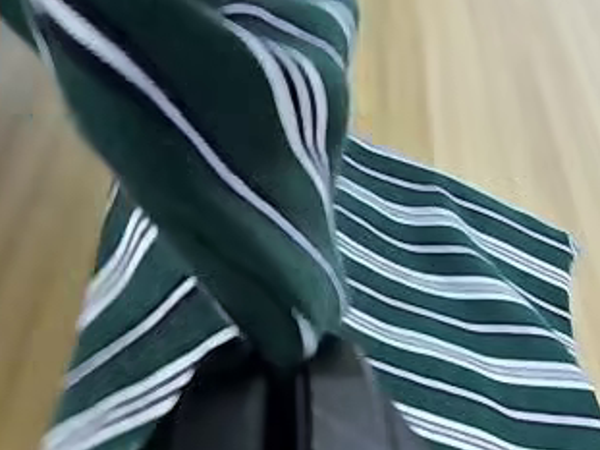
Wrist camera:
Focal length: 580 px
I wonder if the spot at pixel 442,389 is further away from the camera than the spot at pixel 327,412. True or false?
True
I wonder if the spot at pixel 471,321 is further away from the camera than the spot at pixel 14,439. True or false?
True
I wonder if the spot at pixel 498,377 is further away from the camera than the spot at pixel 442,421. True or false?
True
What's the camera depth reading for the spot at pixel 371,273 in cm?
25.7 cm
